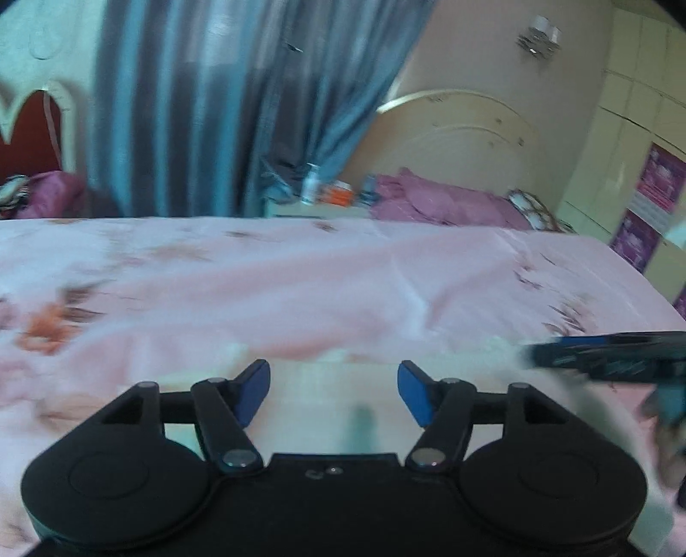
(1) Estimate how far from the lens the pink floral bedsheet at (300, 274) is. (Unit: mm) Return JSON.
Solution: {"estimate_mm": 286}
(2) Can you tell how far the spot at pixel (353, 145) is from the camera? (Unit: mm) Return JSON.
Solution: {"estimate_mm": 1339}
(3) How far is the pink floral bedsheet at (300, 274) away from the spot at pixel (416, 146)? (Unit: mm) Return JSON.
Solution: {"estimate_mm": 1500}
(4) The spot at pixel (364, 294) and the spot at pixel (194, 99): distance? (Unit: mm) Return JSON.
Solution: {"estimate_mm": 1229}
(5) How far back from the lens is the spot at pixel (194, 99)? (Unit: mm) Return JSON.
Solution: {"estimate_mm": 1031}
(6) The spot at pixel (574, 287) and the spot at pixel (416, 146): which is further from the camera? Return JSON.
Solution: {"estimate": "spot at pixel (416, 146)"}
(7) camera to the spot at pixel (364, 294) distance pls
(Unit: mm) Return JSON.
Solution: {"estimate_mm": 288}
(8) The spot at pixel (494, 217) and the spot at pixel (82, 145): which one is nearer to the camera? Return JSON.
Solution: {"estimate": "spot at pixel (82, 145)"}
